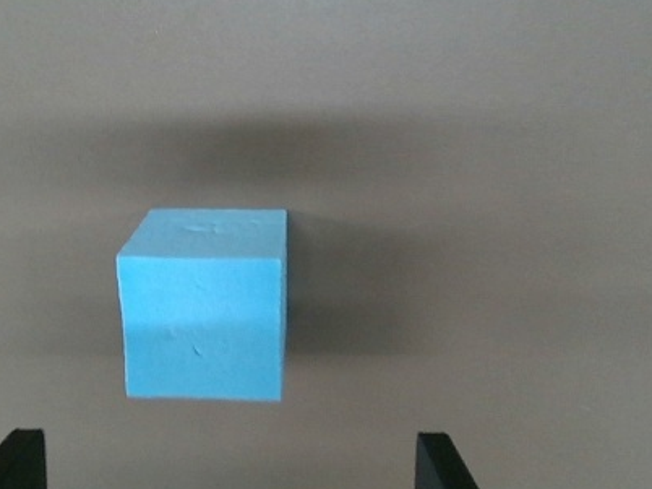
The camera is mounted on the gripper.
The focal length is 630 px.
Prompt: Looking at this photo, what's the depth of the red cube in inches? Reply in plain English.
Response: The camera can't see the red cube from here.

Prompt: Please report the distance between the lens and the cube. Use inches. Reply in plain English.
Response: It's about 8.6 in away.

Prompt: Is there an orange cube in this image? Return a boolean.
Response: false

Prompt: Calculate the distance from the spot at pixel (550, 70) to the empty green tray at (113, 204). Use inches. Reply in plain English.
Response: This image doesn't seem to have an empty green tray in it.

